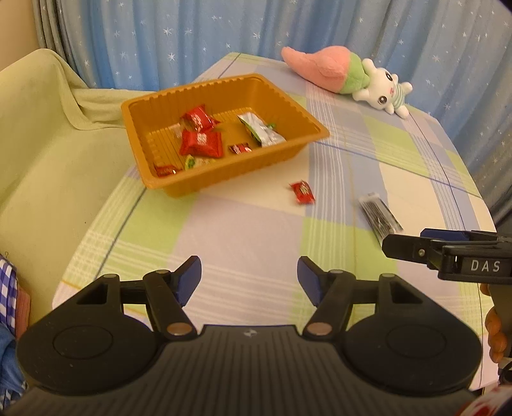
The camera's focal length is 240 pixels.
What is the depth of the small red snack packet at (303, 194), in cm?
34.6
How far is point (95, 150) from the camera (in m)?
0.816
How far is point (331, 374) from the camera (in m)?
0.042
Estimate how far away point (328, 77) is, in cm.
52.1
